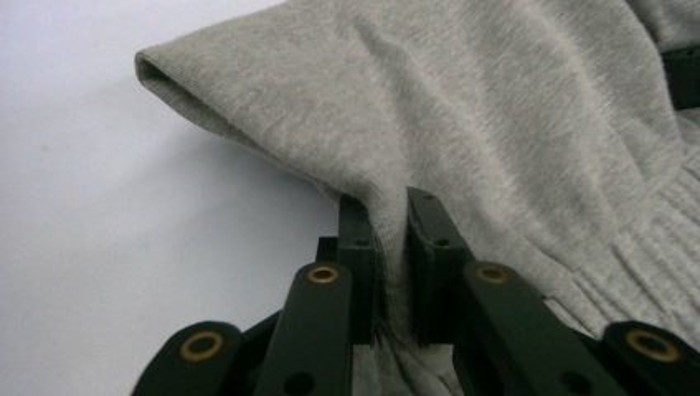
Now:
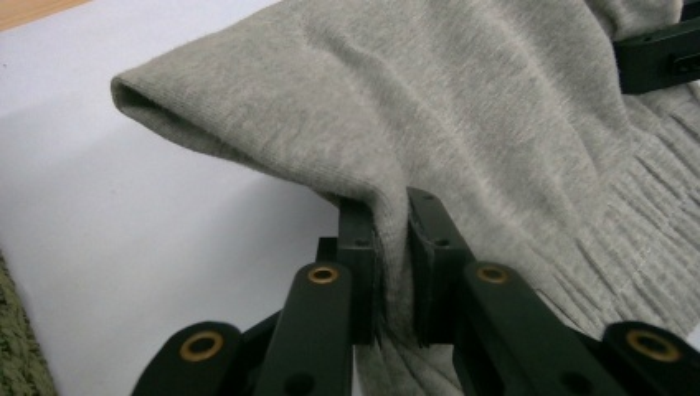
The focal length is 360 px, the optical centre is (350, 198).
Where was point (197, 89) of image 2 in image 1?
moved
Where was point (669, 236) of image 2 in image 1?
out of view
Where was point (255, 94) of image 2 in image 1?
moved
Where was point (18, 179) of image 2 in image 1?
out of view
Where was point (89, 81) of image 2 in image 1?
out of view
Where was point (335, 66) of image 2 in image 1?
moved
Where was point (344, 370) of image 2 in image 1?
on the gripper
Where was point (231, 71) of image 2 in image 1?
moved
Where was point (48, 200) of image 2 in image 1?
out of view
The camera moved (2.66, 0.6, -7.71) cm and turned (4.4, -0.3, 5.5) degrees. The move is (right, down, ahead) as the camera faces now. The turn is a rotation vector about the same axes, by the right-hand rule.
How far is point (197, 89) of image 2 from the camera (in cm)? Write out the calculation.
Match in image 1: it moved, so can't triangulate
Estimated depth ≈ 7.9 cm
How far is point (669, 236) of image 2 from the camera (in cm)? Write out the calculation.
Match in image 1: out of view, so can't triangulate
Estimated depth ≈ 16.2 cm
